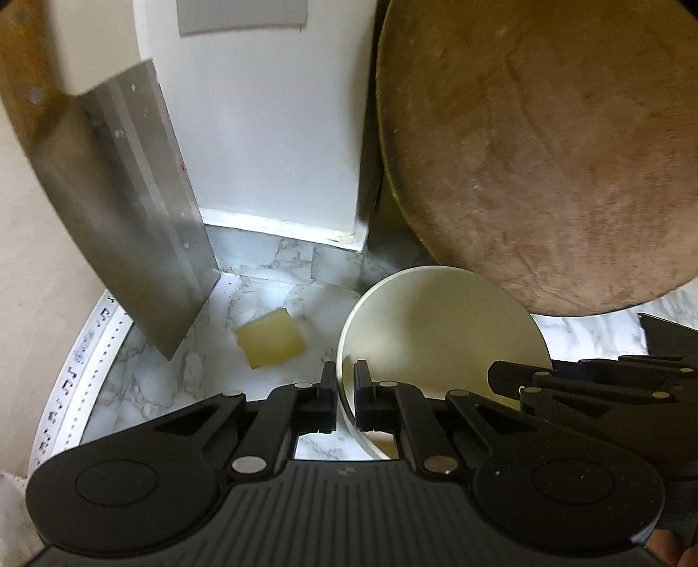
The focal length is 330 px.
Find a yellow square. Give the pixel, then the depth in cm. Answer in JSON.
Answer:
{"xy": [271, 343], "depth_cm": 24.3}

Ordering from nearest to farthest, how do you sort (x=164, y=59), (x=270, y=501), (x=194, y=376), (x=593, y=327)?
(x=270, y=501)
(x=164, y=59)
(x=194, y=376)
(x=593, y=327)

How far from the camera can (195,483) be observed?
0.163 ft

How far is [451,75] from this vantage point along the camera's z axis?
0.401ft

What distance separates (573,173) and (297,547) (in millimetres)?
214

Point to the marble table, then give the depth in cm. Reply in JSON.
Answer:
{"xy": [271, 279], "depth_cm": 28.5}

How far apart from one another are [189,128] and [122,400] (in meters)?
0.199

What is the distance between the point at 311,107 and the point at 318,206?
0.076 metres

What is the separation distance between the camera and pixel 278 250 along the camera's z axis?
0.259 meters

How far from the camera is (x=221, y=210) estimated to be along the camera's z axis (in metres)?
0.246

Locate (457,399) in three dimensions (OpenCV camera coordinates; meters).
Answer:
(0.033, 0.033, 0.090)

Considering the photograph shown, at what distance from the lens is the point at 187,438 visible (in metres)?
0.064

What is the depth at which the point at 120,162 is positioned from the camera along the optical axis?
5.57 inches

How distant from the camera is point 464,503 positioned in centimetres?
4.7

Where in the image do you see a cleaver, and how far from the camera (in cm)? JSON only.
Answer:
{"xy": [131, 210], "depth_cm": 16.3}

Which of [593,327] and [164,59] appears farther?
[593,327]

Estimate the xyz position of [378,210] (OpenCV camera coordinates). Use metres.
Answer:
(0.026, -0.061, 0.247)

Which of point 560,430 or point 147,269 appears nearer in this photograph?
point 560,430

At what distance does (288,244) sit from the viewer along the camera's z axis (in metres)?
0.251

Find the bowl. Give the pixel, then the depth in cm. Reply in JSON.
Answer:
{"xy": [441, 332], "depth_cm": 19.3}

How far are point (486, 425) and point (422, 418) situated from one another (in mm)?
17
